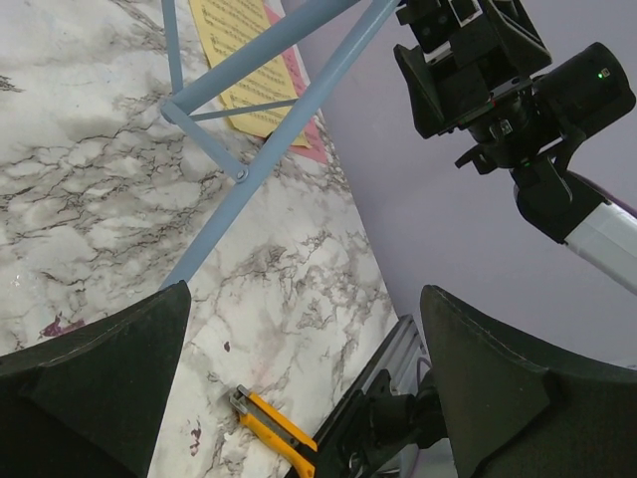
Looking through the camera, the yellow page near (255,88) is about 22.2 inches away.
Looking through the camera, the pink page near (317,152) is about 26.8 inches away.
The camera depth at the surface at (173,340) is 5.2 inches.
The yellow page near (255,88) and the pink page near (317,152) are 6.3 inches apart.
Seen from the camera, the surface at (63,414) lies at a depth of 3.0 inches.
When the surface at (209,85) and the surface at (30,344) are compared by distance to the camera, the closer is the surface at (30,344).
